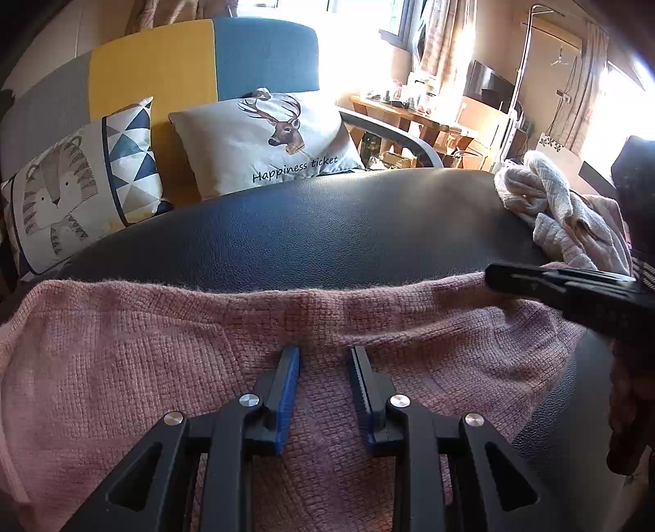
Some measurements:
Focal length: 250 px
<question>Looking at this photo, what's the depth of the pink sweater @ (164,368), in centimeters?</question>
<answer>9.9 cm</answer>
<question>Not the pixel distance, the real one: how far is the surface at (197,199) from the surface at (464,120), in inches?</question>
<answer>64.9 in</answer>
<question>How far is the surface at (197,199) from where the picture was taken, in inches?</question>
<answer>22.9 in</answer>
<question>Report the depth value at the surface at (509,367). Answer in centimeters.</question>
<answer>12.8 cm</answer>
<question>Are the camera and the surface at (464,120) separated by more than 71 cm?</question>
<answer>yep</answer>
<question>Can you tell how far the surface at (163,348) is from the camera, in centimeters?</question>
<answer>10.5 cm</answer>
